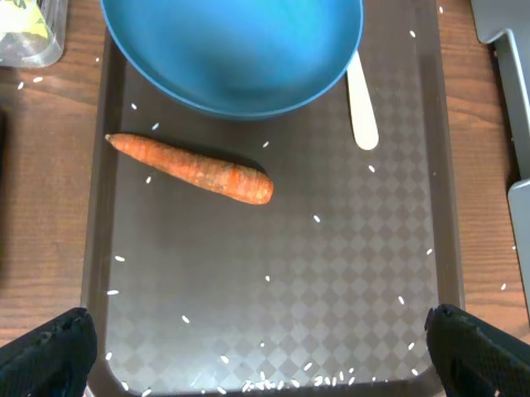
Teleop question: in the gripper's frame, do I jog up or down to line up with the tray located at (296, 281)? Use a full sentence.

For pointing at the tray located at (296, 281), the required vertical shift in the gripper's frame is down.

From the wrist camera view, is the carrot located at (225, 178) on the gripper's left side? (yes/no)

yes

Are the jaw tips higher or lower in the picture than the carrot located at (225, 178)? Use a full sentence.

The jaw tips are lower in the picture.

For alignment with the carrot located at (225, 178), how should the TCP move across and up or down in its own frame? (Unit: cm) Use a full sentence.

The sideways and vertical offset from the gripper's axis to the carrot located at (225, 178) is 2.4 cm left and 3.1 cm down.

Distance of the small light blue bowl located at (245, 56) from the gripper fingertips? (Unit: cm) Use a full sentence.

From the end effector fingertips to the small light blue bowl located at (245, 56) it is 27.0 cm.

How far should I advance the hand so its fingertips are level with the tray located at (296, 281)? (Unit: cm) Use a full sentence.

Along the tool axis, the tray located at (296, 281) sits beyond the tool tip by 16.0 cm.

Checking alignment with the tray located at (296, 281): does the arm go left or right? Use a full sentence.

To grasp the tray located at (296, 281), the jaws have to slide right.

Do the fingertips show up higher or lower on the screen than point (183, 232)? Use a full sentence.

The fingertips are lower in the image.

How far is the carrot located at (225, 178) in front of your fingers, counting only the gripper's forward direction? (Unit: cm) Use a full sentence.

The forward distance from the fingertips along the gripper's axis to the carrot located at (225, 178) is 17.6 cm.

